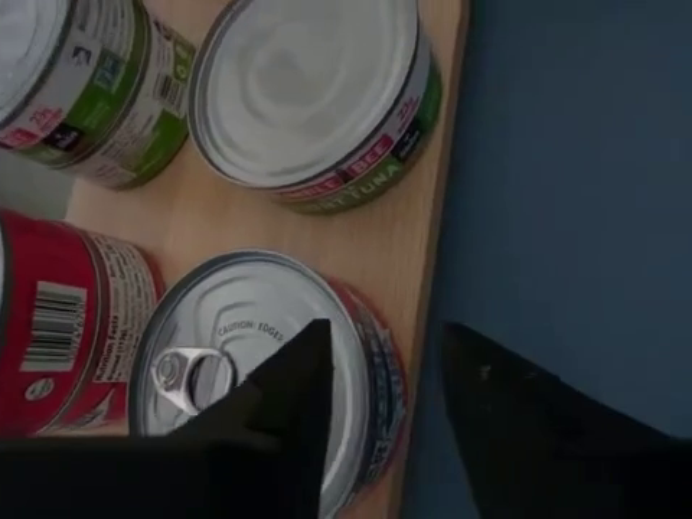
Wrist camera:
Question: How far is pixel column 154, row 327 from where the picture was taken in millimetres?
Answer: 151 mm

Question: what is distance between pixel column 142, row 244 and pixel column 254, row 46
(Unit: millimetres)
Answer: 103 mm

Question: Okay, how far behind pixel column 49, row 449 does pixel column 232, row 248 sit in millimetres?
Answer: 151 mm

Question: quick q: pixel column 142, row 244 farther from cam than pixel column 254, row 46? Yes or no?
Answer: yes

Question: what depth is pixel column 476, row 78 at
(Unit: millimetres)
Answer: 202 mm

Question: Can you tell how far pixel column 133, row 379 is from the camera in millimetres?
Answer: 151 mm

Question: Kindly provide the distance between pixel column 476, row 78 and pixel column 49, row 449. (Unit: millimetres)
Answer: 207 mm

